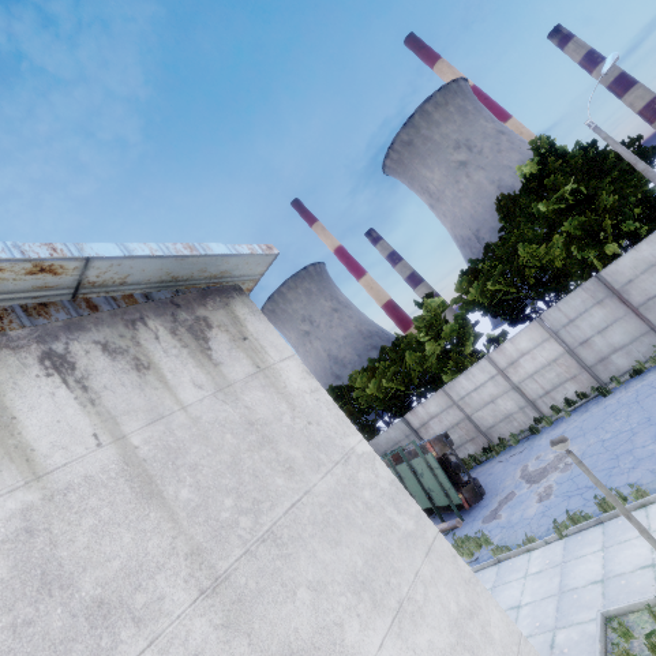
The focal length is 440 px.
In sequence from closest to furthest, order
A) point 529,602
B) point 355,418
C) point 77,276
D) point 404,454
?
point 77,276 < point 529,602 < point 404,454 < point 355,418

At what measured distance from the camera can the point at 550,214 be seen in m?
21.0

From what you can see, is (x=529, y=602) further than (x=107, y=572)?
Yes

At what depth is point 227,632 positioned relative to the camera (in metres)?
3.16

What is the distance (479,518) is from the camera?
16074 mm

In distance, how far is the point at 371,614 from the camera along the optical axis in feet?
13.2

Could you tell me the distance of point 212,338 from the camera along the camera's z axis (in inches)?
198

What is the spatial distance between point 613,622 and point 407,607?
20.6 ft

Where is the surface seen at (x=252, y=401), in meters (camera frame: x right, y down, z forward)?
(-0.85, 0.82, 4.79)

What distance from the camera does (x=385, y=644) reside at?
3.92m

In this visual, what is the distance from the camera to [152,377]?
4.16 m

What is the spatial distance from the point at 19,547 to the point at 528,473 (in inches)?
675

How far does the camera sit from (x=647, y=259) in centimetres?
1765

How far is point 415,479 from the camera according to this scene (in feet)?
61.8

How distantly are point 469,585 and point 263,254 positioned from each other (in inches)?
183

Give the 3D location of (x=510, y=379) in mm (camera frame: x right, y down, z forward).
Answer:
(8294, 2408, 21029)

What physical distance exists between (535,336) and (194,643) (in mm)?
19865

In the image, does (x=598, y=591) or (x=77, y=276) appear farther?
(x=598, y=591)

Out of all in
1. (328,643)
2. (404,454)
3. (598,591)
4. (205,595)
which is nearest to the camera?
(205,595)

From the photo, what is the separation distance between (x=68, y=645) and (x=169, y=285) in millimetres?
3509

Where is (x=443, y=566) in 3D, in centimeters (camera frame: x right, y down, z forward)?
(126, 267, 500)

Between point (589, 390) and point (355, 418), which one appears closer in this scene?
point (589, 390)

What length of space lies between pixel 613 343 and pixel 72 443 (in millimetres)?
20552
